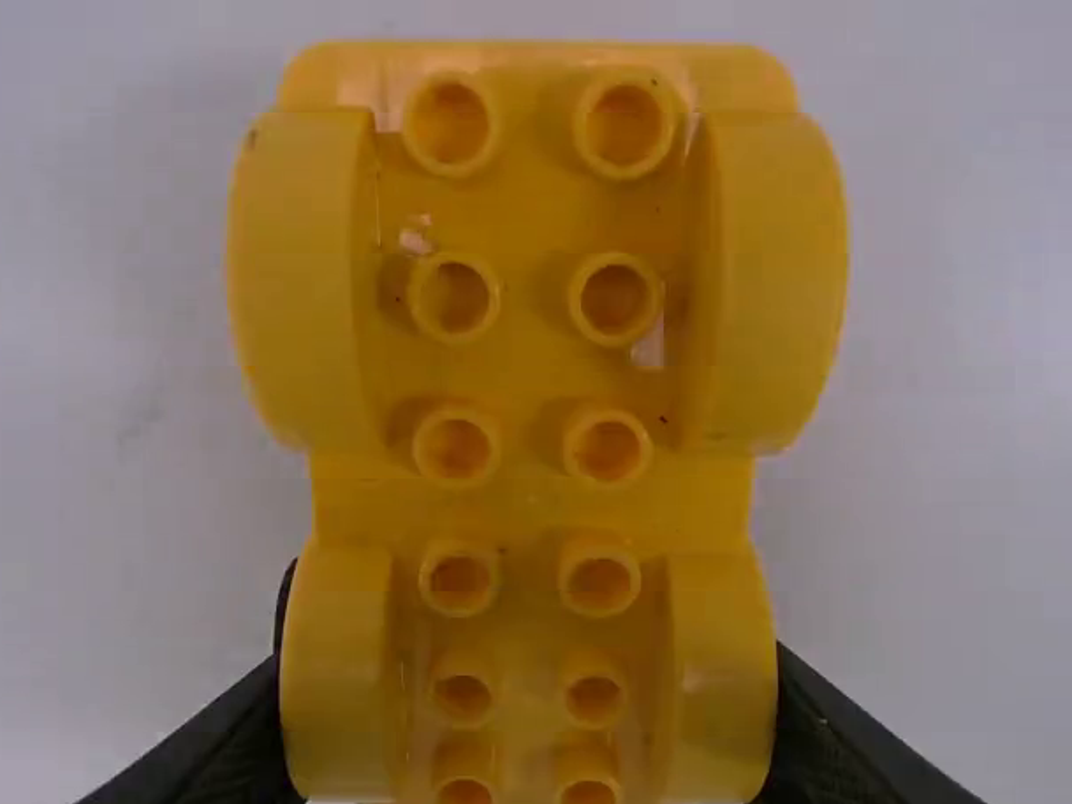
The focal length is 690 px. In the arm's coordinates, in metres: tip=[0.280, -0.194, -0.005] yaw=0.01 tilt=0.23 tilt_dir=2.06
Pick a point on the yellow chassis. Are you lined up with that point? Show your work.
Yellow chassis: at (530, 502)
Where the gripper would land: (527, 678)
Error right in the picture: about 0.001 m
Error up in the picture: about 0.029 m
Picture right, in the arm's axes = (cos(yaw), sin(yaw)) = (cos(0.01), sin(0.01)) = (1.000, 0.010)
Picture up, in the arm's axes = (-sin(yaw), cos(yaw)) = (-0.010, 1.000)
Move = error right * picture right + error up * picture up = 0.001 * (1.000, 0.010) + 0.029 * (-0.010, 1.000) = (0.001, 0.029) m
Target = tip + move = (0.280, -0.194) + (0.001, 0.029) = (0.281, -0.165) m
Distance to move = sqrt(0.001^2 + 0.029^2) = 0.029 m
Lined up (within 0.02 m)? 0.029 >= 0.02, so no
